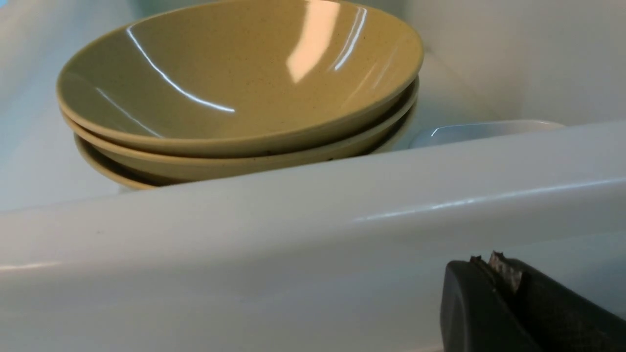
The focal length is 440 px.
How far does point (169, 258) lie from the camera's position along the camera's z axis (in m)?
0.141

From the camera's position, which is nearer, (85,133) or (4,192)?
(85,133)

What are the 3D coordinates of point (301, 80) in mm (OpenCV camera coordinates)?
(-11, -81, 353)

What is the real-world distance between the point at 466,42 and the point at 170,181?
0.339 metres

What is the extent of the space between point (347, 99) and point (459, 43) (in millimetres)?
199

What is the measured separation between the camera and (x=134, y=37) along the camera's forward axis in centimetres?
33.4

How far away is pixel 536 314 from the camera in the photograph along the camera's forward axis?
91 millimetres

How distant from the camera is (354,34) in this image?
32.8cm

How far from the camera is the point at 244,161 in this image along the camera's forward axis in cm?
20.7

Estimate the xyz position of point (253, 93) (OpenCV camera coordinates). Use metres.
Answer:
(-0.050, -0.071, 0.358)

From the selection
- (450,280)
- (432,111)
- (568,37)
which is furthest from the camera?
(432,111)

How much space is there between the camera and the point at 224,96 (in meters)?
0.356

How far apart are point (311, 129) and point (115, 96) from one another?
0.171 m

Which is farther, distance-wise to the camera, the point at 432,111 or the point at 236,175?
the point at 432,111

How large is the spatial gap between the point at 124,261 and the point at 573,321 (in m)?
0.123

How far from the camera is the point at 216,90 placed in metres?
0.355

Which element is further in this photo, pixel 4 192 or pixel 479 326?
pixel 4 192

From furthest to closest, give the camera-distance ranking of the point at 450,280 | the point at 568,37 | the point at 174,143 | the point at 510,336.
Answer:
the point at 568,37 > the point at 174,143 > the point at 450,280 > the point at 510,336

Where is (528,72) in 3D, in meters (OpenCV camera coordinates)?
(0.171, -0.087, 0.355)

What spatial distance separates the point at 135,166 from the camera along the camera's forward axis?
223 mm

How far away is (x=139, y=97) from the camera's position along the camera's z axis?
324 mm

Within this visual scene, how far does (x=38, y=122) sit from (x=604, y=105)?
43.4 centimetres

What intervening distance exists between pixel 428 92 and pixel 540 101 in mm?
123
